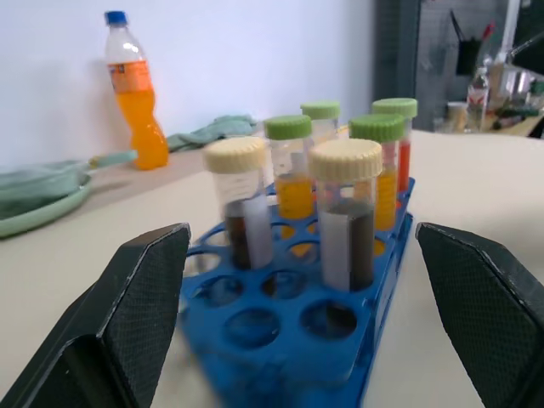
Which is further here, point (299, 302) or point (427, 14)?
point (427, 14)

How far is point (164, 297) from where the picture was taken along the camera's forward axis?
8.0 centimetres

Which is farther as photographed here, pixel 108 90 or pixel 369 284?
pixel 108 90

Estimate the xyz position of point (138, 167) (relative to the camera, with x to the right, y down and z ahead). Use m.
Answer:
(-0.232, -0.063, 0.587)

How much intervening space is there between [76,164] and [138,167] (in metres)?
0.138

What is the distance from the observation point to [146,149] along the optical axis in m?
0.572

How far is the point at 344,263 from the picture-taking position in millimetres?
168

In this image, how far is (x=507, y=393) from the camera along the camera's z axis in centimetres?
6.4

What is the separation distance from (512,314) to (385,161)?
0.516ft

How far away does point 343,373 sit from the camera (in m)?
0.129

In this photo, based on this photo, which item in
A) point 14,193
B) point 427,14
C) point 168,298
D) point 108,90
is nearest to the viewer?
point 168,298

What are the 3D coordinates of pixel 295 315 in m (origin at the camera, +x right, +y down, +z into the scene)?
(0.011, 0.054, 0.161)

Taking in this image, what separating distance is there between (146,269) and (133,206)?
398 millimetres

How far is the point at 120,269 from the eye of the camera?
0.068 meters

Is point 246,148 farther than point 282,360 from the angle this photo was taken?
Yes

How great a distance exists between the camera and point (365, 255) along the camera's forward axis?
16.9 centimetres

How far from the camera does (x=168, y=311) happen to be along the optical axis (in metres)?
0.082

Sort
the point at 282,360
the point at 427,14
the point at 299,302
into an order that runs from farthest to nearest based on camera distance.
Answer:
the point at 427,14 → the point at 299,302 → the point at 282,360

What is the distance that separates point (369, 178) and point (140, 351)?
11.5cm

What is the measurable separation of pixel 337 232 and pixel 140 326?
113 millimetres

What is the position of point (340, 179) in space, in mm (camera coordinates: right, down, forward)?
(30, -11, 149)

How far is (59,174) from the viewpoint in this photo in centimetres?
41.7

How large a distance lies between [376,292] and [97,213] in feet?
1.237
